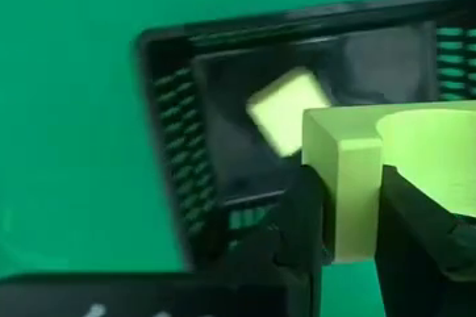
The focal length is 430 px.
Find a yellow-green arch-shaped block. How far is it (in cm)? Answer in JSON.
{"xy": [445, 169], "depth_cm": 10.5}
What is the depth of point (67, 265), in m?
0.230
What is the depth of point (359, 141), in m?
0.084
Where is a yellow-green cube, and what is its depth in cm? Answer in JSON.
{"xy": [288, 108], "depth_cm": 17.9}
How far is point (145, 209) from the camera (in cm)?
22.9
